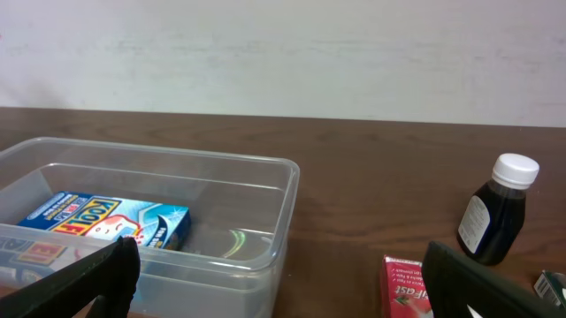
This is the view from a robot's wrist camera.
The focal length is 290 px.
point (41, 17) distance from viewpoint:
56 cm
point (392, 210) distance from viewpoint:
36 cm
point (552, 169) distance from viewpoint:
43 cm
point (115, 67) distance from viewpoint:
60 cm
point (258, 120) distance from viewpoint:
60 cm
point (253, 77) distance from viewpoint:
57 cm
